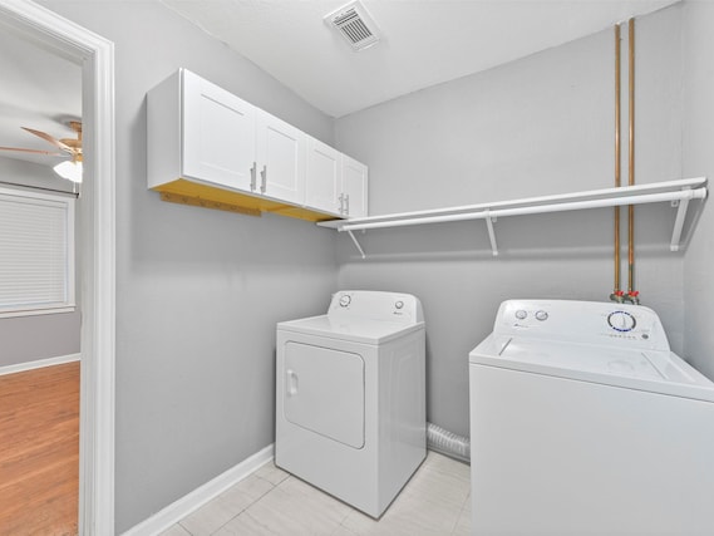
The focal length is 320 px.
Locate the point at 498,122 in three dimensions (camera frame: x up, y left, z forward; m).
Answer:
(0.91, -0.88, 2.02)

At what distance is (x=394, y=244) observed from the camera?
7.77 ft

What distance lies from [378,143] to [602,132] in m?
1.36

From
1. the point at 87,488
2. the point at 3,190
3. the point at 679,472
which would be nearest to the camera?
the point at 679,472

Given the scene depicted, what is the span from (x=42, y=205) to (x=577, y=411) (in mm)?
5469

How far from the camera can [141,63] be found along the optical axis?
1389mm

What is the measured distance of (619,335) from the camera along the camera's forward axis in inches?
56.5

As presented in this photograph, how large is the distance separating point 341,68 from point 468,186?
1113 mm

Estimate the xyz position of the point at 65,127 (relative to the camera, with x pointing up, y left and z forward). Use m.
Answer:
(1.32, 2.73, 2.81)

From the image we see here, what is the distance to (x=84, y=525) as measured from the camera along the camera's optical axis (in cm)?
124

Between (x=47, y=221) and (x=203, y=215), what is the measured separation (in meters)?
3.73

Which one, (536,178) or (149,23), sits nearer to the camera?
(149,23)

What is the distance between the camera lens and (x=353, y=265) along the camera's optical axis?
2584 mm

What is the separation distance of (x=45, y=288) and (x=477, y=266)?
5.01 metres

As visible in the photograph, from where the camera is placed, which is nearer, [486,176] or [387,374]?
[387,374]

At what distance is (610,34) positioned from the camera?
1.75 meters

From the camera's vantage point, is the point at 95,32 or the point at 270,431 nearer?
the point at 95,32

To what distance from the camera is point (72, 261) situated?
392 centimetres

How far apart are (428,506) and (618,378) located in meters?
1.18

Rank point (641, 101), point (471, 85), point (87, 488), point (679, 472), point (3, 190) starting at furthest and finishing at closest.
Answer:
point (3, 190)
point (471, 85)
point (641, 101)
point (87, 488)
point (679, 472)

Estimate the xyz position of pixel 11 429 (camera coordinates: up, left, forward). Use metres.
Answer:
(-1.24, 2.65, 2.28)

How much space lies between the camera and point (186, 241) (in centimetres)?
157

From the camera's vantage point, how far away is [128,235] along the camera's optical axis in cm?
134
